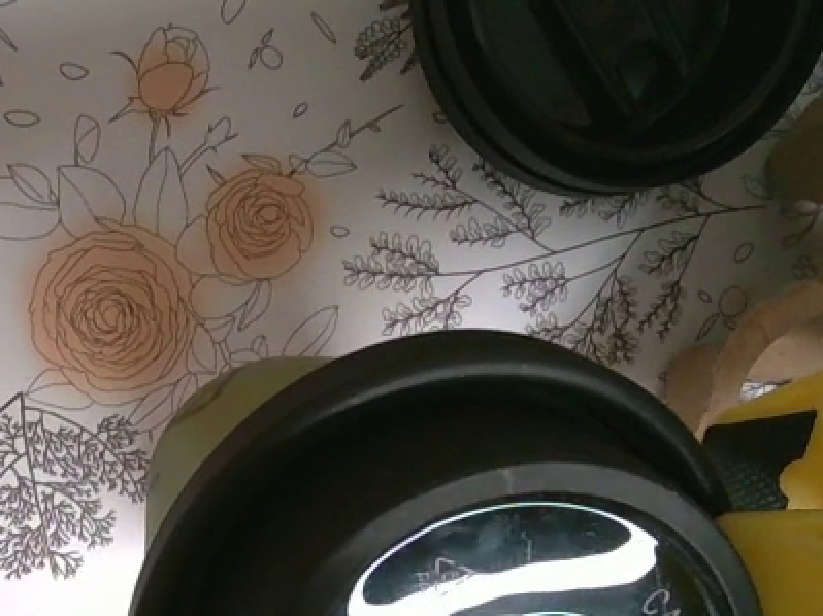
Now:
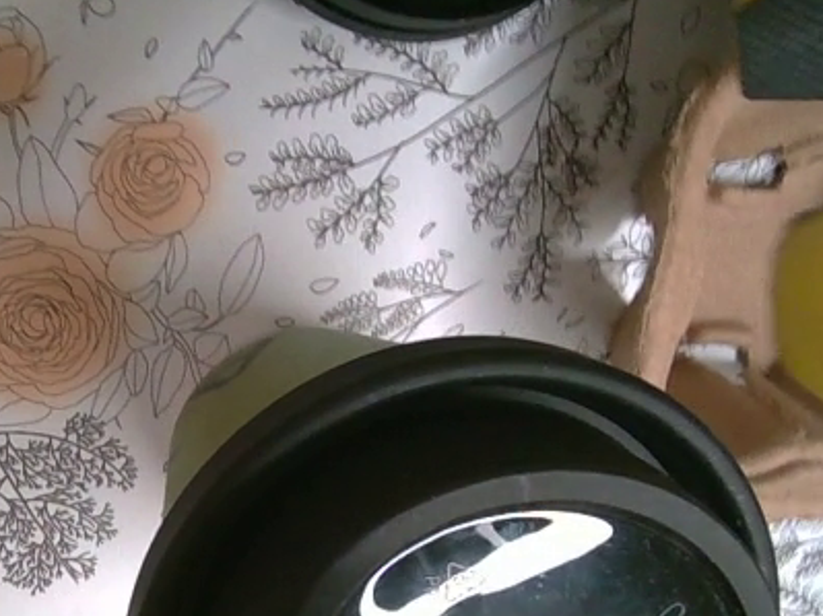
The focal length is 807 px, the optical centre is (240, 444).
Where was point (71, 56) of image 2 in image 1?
[228, 91]
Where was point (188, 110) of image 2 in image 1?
[313, 175]
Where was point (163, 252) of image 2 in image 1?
[248, 292]
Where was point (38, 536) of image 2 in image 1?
[34, 521]
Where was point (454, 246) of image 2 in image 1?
hidden
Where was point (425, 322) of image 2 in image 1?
hidden
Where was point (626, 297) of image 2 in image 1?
hidden
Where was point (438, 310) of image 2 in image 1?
hidden
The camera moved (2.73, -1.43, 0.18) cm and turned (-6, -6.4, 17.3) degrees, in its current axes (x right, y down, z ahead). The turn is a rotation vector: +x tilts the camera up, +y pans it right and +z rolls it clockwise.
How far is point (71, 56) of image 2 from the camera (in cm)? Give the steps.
In image 1: (228, 91)
Lens distortion: small
With the camera's turn undone = (228, 91) rotated by (6, 6.4, -17.3) degrees = (196, -5)
Parallax in x = 196 − 71 = 125 px
Pixels from centre = 196 − 240 = -44 px
Depth = (focal length × move right − pixels from centre × move ahead) ÷ parallax = (807 × 2.73 − (-44) × 0.18) ÷ 125 = (2203.11 − (-7.92)) ÷ 125 = 2211.03 ÷ 125 = 17.7 cm
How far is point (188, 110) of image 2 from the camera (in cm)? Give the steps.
In image 1: (313, 175)
Lens distortion: small
With the camera's turn undone = (313, 175) rotated by (6, 6.4, -17.3) degrees = (307, 51)
Parallax in x = 307 − 188 = 119 px
Pixels from centre = 307 − 240 = 67 px
Depth = (focal length × move right − pixels from centre × move ahead) ÷ parallax = (807 × 2.73 − 67 × 0.18) ÷ 119 = (2203.11 − 12.06) ÷ 119 = 2191.05 ÷ 119 = 18.4 cm
